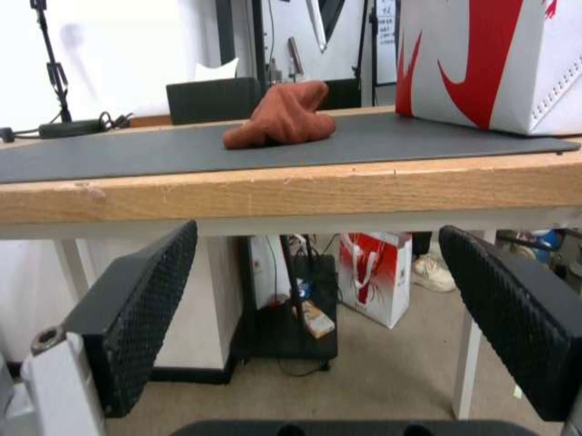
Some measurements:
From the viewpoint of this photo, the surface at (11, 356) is 124.3 cm away.
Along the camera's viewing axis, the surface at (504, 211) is 19.8 cm out.
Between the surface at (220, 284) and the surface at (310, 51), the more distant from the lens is the surface at (310, 51).
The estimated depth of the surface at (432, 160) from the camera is 21.3 cm.
